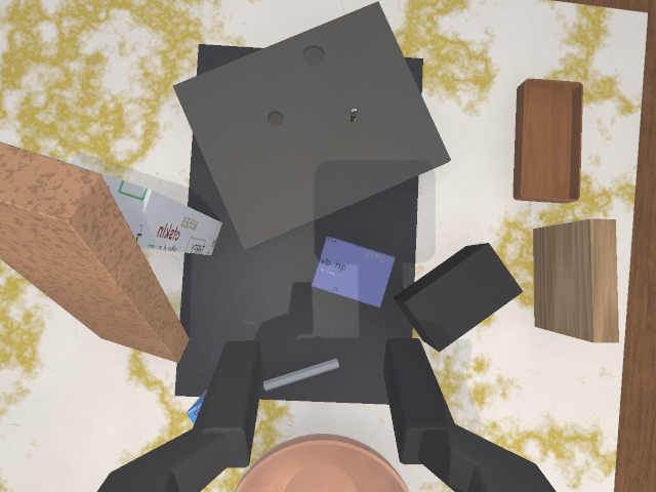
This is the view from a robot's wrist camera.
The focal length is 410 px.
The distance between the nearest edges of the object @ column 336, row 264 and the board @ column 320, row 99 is 0.020 meters.
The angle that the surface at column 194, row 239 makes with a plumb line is 0 deg.
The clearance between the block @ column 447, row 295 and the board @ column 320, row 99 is 0.082 meters.
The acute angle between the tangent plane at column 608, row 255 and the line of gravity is 90 deg.
